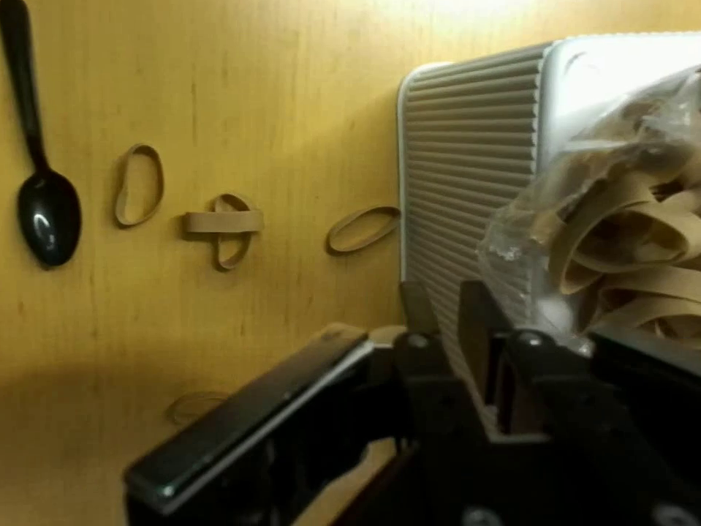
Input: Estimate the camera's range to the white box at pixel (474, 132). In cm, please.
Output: about 28.2 cm
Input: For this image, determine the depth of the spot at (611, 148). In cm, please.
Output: about 20.9 cm
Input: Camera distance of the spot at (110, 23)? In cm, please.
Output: about 32.3 cm
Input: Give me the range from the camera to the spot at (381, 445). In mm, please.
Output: about 414 mm
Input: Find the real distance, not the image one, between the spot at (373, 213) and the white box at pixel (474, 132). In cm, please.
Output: about 11.6 cm
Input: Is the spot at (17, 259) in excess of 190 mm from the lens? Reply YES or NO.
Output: YES
